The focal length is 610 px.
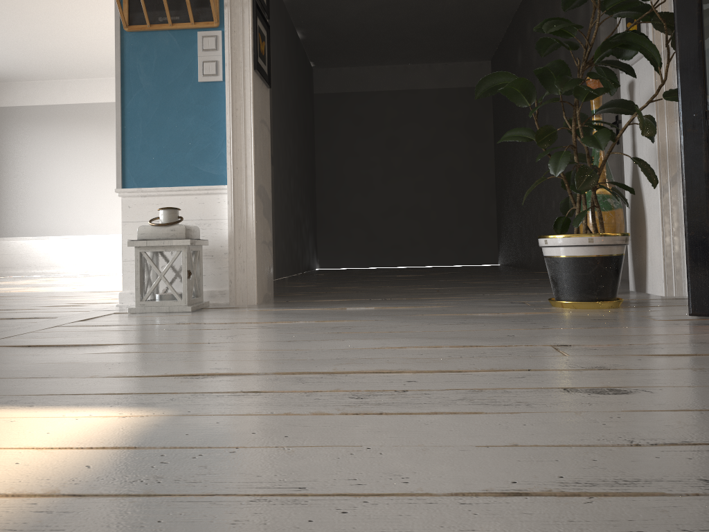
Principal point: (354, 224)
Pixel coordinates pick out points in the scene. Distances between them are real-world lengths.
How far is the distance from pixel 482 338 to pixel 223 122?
6.30ft

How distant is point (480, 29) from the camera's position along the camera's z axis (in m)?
7.72

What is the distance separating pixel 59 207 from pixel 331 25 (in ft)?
16.7

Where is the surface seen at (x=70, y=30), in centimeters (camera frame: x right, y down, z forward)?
(-343, -233, 740)

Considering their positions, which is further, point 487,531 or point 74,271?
point 74,271

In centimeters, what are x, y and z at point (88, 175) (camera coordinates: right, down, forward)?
(-405, -74, 934)

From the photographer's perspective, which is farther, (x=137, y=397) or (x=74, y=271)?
(x=74, y=271)

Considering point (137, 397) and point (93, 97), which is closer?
point (137, 397)

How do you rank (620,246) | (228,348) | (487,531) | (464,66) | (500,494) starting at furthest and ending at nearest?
1. (464,66)
2. (620,246)
3. (228,348)
4. (500,494)
5. (487,531)

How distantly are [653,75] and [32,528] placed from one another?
310cm

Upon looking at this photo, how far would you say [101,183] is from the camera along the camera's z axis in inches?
367

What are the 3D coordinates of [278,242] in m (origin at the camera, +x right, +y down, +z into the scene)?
(-0.74, 0.18, 6.00)

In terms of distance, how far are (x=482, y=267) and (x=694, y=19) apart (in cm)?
617

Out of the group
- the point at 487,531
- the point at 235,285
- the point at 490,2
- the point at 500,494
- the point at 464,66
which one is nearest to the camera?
the point at 487,531

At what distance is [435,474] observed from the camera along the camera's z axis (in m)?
0.68

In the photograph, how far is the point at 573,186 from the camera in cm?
250

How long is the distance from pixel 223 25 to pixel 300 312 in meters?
1.54

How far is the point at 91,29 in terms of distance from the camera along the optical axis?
7.37m

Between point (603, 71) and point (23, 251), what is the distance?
9.14m

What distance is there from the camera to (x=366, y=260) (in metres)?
9.01

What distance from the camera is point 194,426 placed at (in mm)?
895

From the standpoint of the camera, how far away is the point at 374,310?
2.58 metres

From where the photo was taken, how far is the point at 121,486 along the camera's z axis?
67 centimetres
